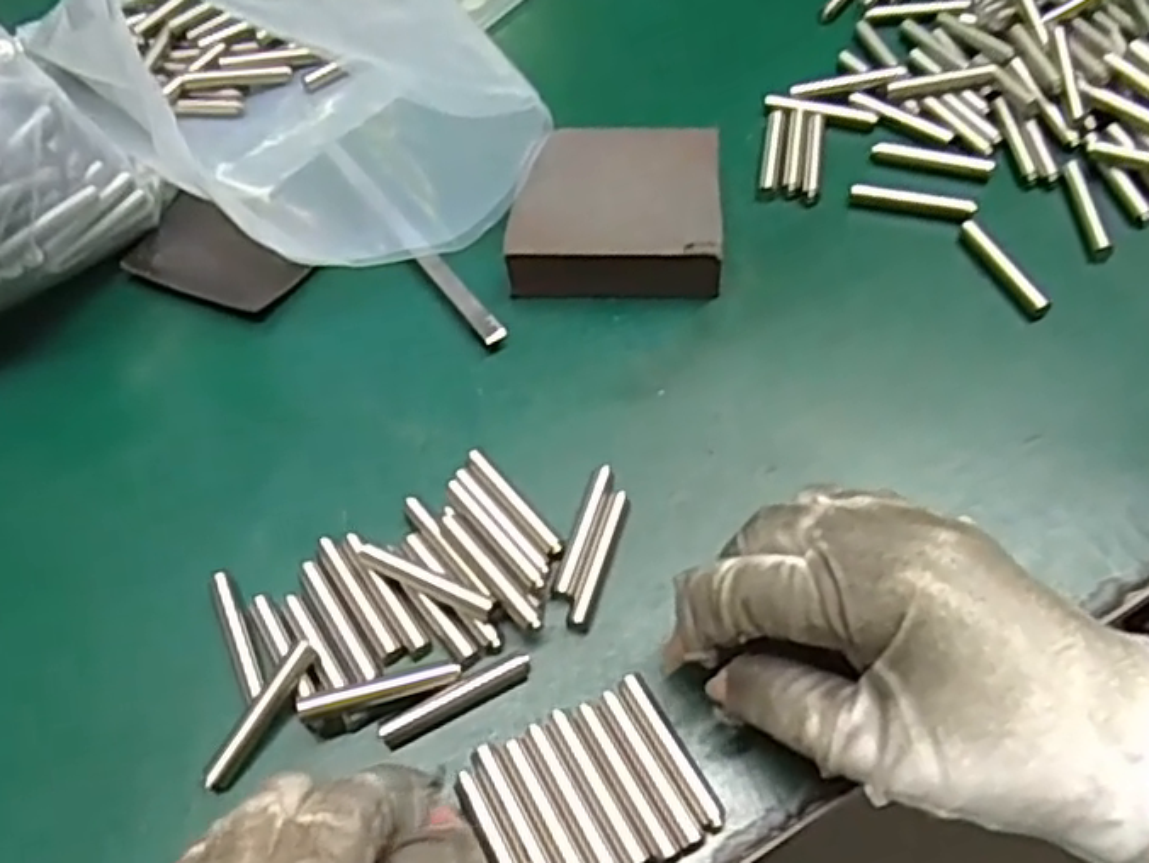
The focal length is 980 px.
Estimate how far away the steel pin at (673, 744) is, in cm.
28.2
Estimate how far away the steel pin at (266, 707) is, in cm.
29.3
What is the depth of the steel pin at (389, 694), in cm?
29.3
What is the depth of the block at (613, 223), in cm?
38.9
